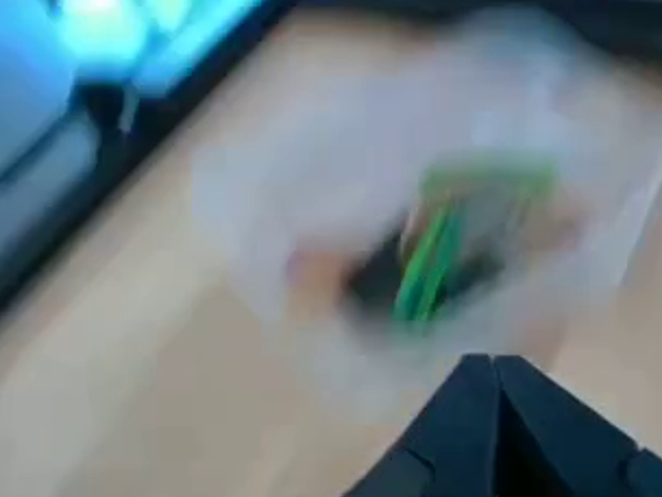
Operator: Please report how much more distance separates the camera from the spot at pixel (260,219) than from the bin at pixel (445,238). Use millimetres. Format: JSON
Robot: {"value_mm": 60}
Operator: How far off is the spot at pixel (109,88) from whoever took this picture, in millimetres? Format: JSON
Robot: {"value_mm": 493}
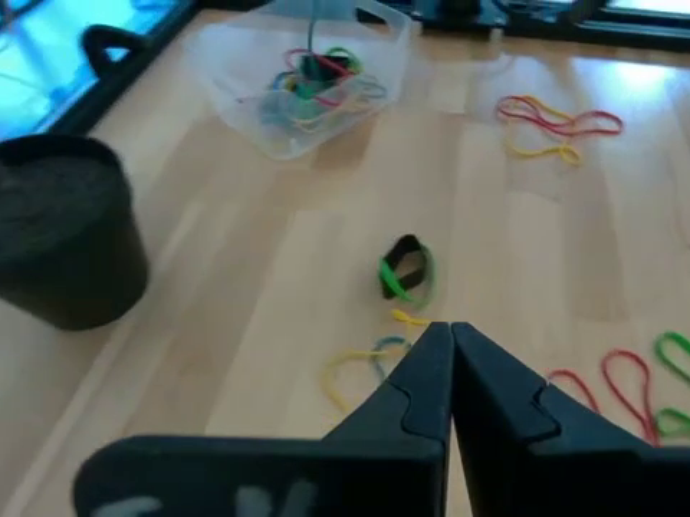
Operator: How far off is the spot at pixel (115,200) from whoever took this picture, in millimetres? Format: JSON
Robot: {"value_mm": 311}
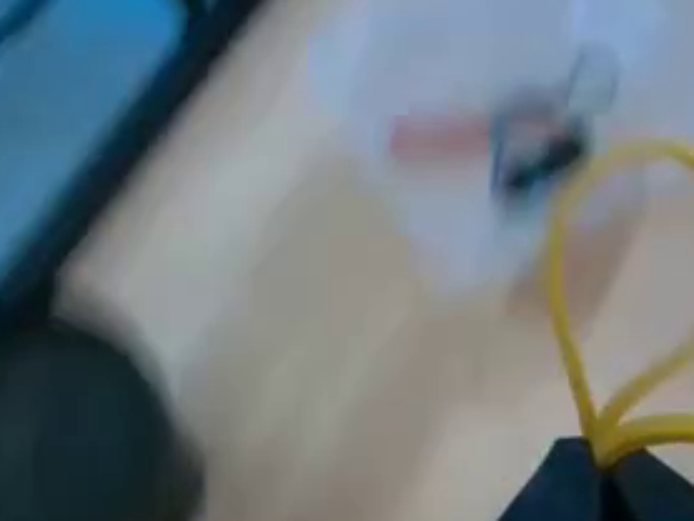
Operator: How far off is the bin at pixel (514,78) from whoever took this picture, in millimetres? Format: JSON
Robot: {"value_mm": 492}
